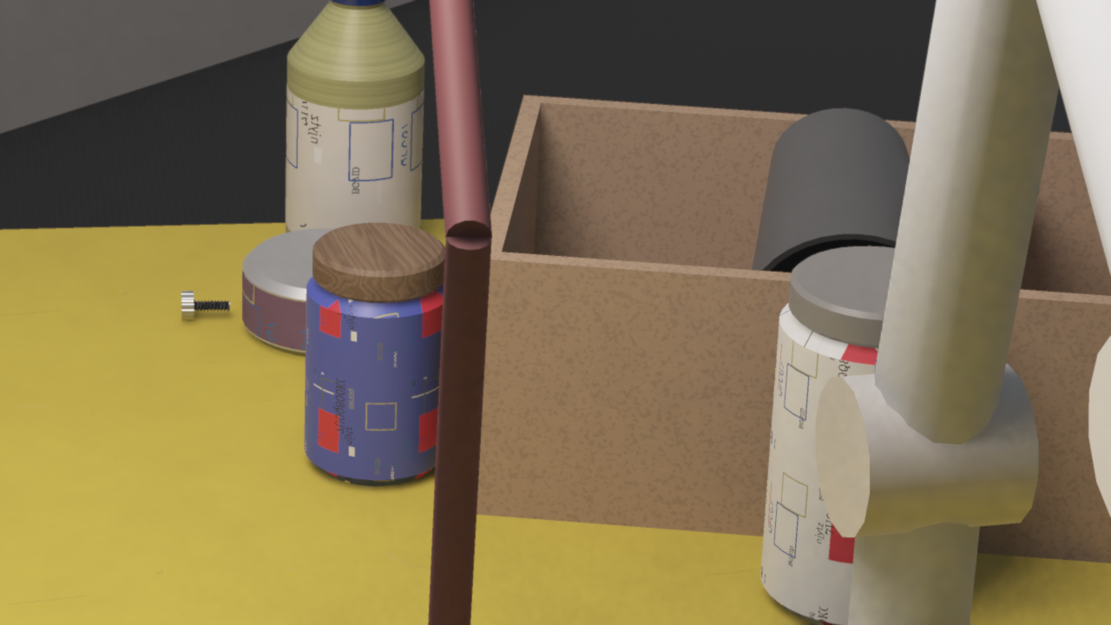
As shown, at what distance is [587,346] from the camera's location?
4.831 feet

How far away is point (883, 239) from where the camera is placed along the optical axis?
4.884ft

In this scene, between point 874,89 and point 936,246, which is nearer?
point 936,246

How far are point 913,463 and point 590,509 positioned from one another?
11.63 inches

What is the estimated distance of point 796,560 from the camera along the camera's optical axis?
4.657 ft

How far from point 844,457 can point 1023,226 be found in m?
0.116

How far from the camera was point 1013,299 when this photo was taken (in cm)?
121.3

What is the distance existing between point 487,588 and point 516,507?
0.219ft

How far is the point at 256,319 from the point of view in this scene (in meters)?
1.655

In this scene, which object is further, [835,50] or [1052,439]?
[835,50]

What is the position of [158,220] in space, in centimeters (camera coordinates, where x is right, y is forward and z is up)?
(-48.0, 421.5, 11.2)

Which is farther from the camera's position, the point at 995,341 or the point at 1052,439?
the point at 1052,439

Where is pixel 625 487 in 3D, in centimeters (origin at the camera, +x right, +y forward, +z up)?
(3.0, 149.7, -7.5)

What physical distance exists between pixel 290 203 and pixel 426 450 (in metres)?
0.260

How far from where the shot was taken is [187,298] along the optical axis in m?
1.676

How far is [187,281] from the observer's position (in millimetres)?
1726

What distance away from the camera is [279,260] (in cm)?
166.6
